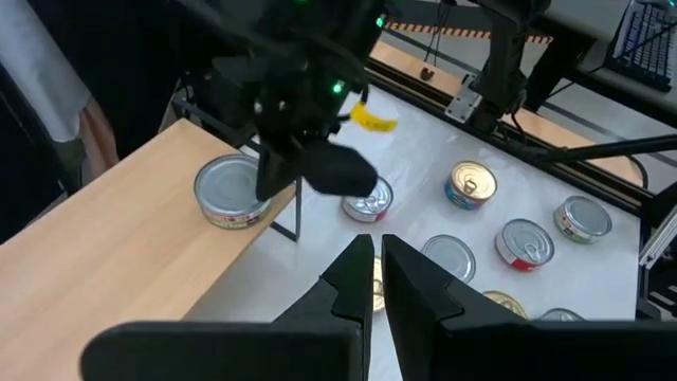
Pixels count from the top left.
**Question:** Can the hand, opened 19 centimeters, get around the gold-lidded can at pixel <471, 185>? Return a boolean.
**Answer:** true

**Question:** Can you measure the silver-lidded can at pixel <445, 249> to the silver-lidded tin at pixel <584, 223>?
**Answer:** around 28.3 centimeters

